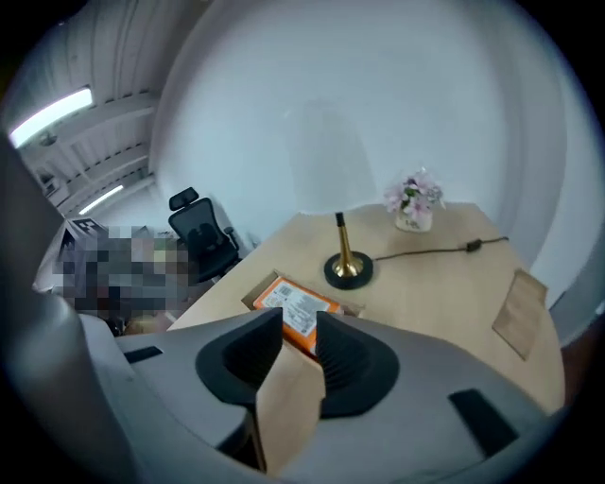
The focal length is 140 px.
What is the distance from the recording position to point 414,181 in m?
0.336

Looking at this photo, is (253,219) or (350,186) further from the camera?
(253,219)

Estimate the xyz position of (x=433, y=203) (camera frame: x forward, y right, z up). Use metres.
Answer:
(0.312, 0.372, 0.109)

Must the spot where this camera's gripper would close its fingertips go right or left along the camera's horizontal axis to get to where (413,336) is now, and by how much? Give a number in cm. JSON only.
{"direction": "right", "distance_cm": 6.8}

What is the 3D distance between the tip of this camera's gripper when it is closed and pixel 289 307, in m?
0.145

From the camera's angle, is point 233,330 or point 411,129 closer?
point 233,330

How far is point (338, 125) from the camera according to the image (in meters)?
0.173

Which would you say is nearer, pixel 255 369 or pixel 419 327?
pixel 255 369

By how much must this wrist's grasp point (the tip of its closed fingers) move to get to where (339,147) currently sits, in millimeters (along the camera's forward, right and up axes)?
(80, 63, 194)

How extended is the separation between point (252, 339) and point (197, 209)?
1.564 meters

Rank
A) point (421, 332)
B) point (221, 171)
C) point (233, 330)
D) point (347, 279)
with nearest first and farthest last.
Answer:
point (233, 330), point (421, 332), point (347, 279), point (221, 171)

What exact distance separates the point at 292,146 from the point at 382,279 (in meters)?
0.337

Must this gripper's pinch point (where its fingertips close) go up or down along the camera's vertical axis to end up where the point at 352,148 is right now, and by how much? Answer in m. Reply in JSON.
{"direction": "up", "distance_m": 0.194}

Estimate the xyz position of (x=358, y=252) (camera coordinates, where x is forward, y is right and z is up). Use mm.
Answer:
(379, 157, -29)

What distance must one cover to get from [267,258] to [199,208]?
116.7 centimetres

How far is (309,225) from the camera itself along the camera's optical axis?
0.675m

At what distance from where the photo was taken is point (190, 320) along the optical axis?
36.3 centimetres

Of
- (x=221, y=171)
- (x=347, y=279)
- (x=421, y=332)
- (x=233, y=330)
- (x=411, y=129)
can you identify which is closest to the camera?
(x=233, y=330)

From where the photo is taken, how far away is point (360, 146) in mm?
189

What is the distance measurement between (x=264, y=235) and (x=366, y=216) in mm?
883

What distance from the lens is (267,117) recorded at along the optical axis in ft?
2.108

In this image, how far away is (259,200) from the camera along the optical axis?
102.2 centimetres

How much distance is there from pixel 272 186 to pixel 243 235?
2.284 feet

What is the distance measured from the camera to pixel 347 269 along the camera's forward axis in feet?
1.099

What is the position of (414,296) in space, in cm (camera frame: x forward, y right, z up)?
(24.3, 23.5, -11.3)

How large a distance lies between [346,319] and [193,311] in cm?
54.3

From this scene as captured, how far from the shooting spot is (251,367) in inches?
2.45
